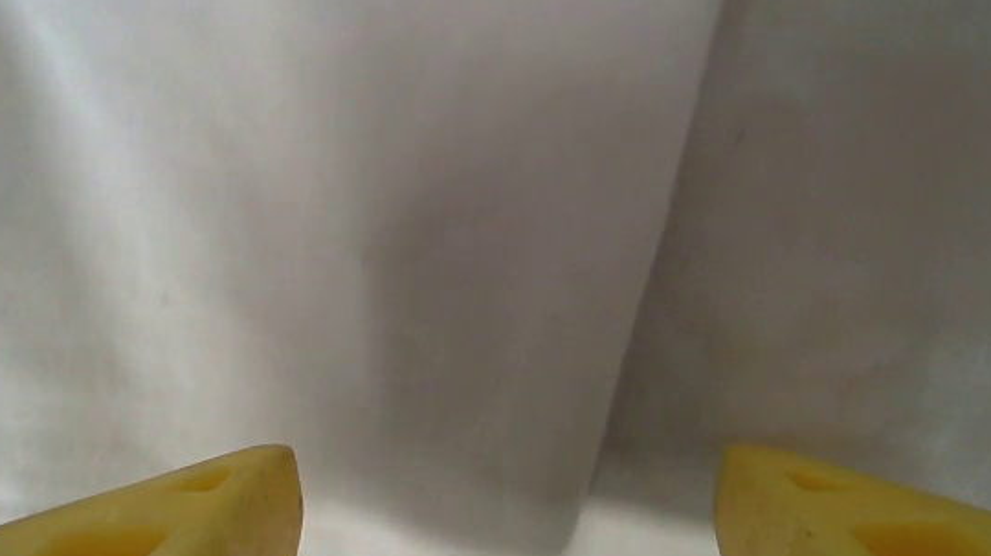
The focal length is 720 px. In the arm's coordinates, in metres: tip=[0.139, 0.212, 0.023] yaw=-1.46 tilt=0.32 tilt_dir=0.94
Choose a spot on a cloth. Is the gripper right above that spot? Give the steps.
Cloth: pixel (309, 55)
Going straight down, the gripper lands at: (531, 421)
Offset right in the image: about -0.031 m
Offset up in the image: about 0.053 m
Image right, in the arm's axes = (cos(yaw), sin(yaw)) = (cos(-1.46), sin(-1.46)) = (0.111, -0.994)
Image up, in the arm's axes = (-sin(yaw), cos(yaw)) = (0.994, 0.111)
Move = offset right * image right + offset up * image up = -0.031 * (0.111, -0.994) + 0.053 * (0.994, 0.111) = (0.049, 0.037) m
Goal = tip + move = (0.139, 0.212) + (0.049, 0.037) = (0.188, 0.249) m
Distance to move = sqrt(0.049^2 + 0.037^2) = 0.061 m
Lined up (within 0.02 m)? 0.061 >= 0.02, so no
